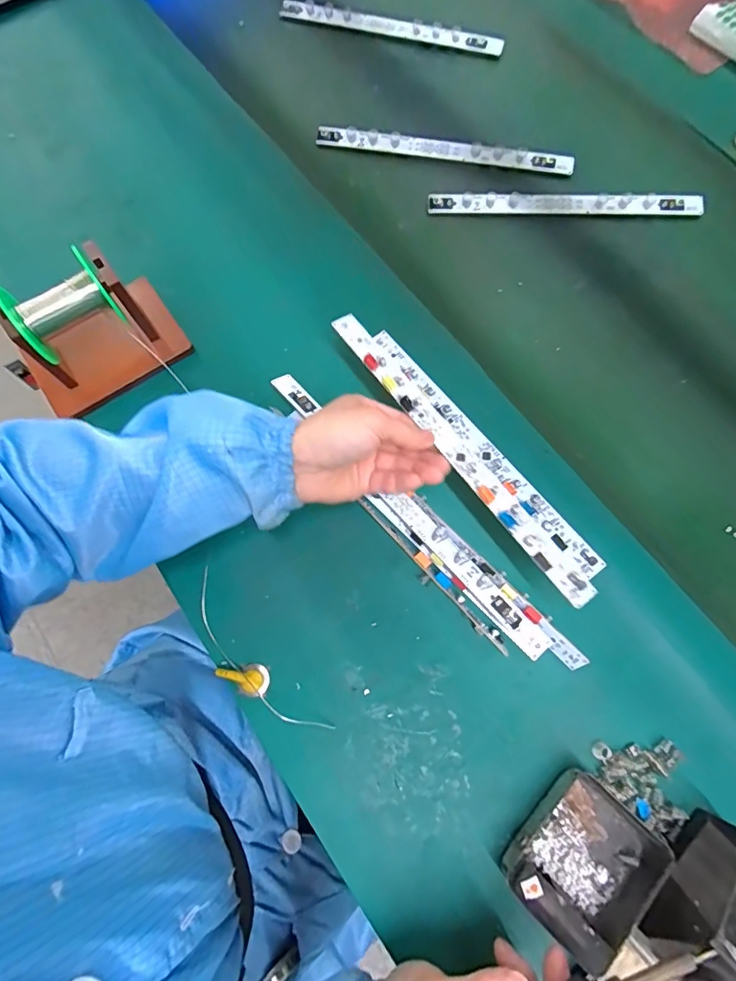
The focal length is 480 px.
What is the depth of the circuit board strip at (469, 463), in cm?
36.7
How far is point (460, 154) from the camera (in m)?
0.533
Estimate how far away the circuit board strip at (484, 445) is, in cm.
42.9
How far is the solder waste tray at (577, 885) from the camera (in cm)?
32.9
